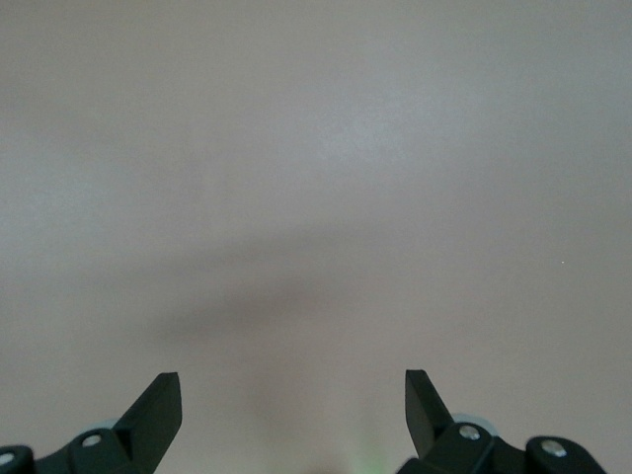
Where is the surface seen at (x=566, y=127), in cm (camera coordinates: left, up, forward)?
(-40.0, 17.9, 61.1)

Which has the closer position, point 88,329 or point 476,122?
point 476,122

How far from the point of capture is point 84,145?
2.069 ft

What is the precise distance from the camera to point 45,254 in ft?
2.159

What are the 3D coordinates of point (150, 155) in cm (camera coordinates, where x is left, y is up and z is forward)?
(27.9, 13.8, 63.2)

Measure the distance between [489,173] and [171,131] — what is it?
0.525 meters

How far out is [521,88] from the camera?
0.602 metres

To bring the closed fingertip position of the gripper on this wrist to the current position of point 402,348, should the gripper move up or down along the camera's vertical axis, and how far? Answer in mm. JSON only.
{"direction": "down", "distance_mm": 134}

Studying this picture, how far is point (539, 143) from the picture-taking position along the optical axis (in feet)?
2.017

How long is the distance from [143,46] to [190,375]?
563 mm

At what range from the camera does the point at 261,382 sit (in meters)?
0.689

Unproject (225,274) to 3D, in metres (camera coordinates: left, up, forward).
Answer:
(0.160, -0.061, 0.661)

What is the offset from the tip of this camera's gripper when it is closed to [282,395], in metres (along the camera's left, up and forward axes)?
(0.054, -0.225, 0.528)

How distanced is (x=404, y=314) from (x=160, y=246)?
0.437 meters

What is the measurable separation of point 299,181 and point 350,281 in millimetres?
192

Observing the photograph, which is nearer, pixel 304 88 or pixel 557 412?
pixel 304 88

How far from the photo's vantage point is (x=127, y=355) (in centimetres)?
68.5

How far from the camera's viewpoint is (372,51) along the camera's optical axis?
1.964ft

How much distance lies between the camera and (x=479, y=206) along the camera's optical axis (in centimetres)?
63.4

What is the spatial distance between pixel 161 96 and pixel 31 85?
21.3cm

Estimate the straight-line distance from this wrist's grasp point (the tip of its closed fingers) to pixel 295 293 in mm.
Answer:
501

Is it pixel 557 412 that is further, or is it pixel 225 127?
pixel 557 412

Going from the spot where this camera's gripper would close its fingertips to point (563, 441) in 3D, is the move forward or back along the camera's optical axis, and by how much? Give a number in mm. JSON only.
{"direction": "back", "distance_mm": 64}

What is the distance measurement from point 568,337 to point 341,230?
1.447 ft

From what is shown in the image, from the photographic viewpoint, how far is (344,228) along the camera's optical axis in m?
0.647
